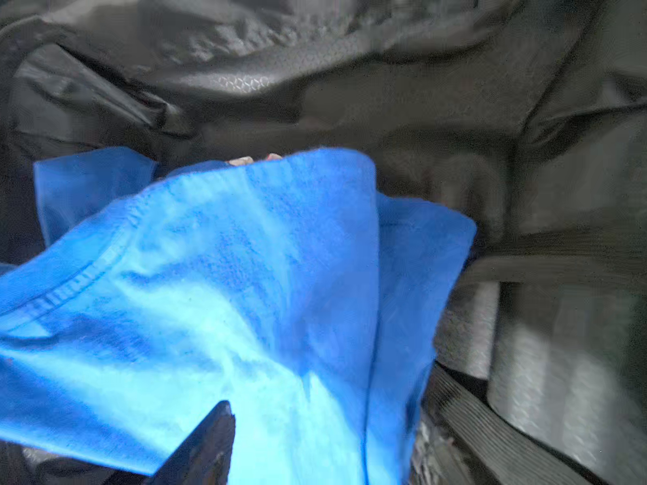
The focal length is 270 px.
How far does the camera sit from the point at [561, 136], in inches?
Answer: 4.3 in.
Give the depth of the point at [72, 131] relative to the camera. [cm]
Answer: 20.8 cm or so.
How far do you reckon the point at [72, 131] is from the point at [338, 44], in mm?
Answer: Best guess: 207 mm.
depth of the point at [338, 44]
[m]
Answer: It's 0.152 m away.
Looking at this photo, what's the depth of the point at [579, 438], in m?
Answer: 0.098 m.
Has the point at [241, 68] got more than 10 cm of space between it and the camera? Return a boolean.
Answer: True
